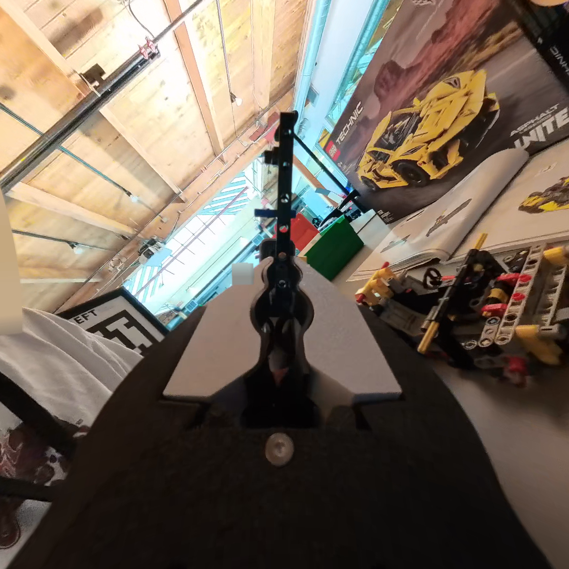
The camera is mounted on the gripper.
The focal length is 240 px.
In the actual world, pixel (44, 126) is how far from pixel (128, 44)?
about 1.16 meters
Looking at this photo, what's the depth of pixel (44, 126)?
about 2.33 meters
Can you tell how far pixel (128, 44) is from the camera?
about 2.37 meters
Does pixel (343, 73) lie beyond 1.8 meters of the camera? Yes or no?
yes
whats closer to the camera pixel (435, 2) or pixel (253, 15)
pixel (435, 2)
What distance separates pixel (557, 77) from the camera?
about 0.26 meters
